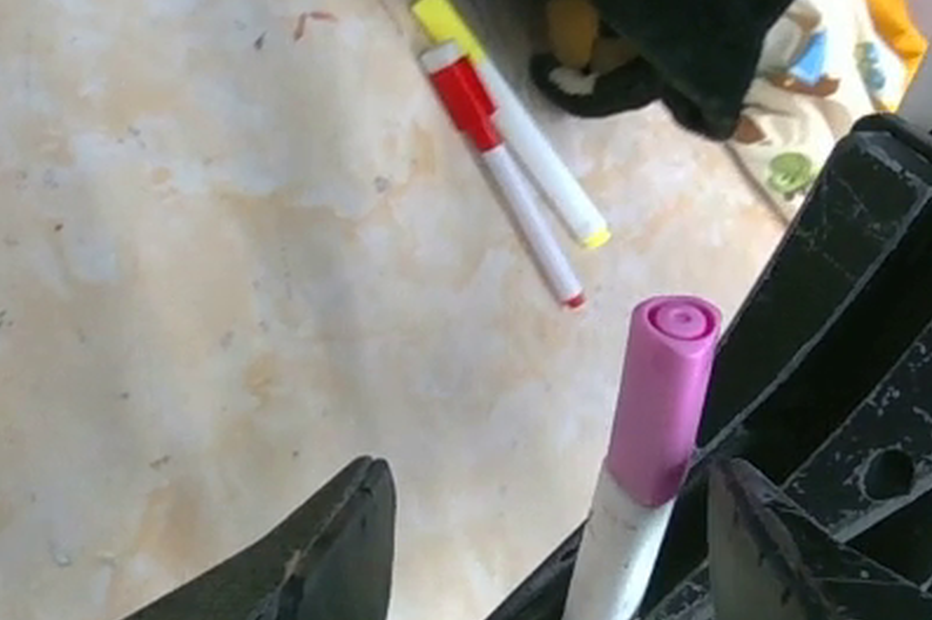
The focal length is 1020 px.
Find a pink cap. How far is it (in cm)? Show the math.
Pixel: (674, 320)
Opposite edges: (621, 391), (700, 407)
Apparent size = √((700 − 621)² + (407 − 391)²) = 81 px
Physical size ≈ 1.1 cm
Depth = focal length × physical size / apparent size = 1020 × 1.1 / 81 = 13.9 cm
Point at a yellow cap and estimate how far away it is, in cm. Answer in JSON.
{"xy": [433, 8], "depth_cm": 35.6}
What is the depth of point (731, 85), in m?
0.38
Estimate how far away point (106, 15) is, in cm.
25.8
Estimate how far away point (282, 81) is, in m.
0.30
